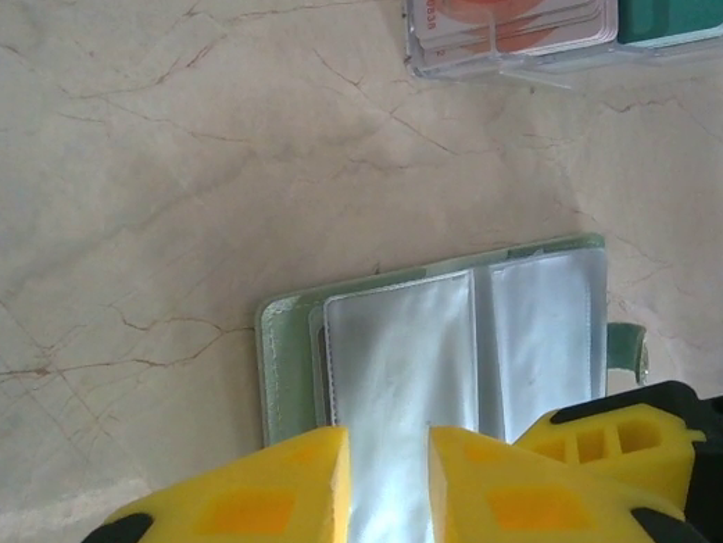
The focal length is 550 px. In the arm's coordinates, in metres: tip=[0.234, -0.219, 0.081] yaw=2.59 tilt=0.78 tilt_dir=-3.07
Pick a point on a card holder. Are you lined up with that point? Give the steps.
Card holder: pixel (289, 357)
Spot straight below the gripper: (233, 378)
Gap right in the picture ≈ 0.015 m
Gap up in the picture ≈ 0.004 m
Picture right, in the arm's axes = (cos(yaw), sin(yaw)) = (cos(2.59), sin(2.59)) = (-0.852, 0.524)
Picture up, in the arm's axes = (-sin(yaw), cos(yaw)) = (-0.524, -0.852)
Move = gap right × picture right + gap up × picture up = 0.015 × (-0.852, 0.524) + 0.004 × (-0.524, -0.852) = (-0.015, 0.004) m
Goal = tip + move = (0.234, -0.219) + (-0.015, 0.004) = (0.219, -0.215) m
Length of the move = √((-0.015)² + 0.004²) = 0.016 m
Lined up (within 0.02 m)? 0.016 < 0.02, so yes
